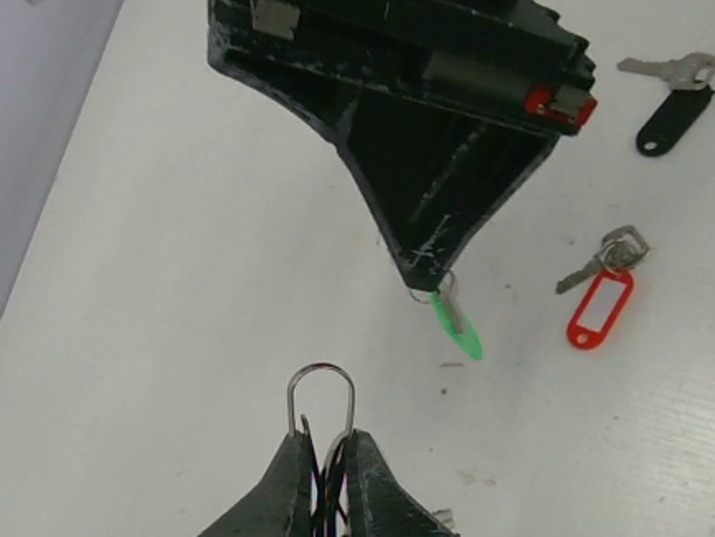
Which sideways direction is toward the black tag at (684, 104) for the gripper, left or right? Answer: Right.
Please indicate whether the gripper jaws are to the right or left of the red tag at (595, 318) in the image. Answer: Left.
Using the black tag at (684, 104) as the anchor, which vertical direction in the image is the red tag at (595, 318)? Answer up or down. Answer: Down.
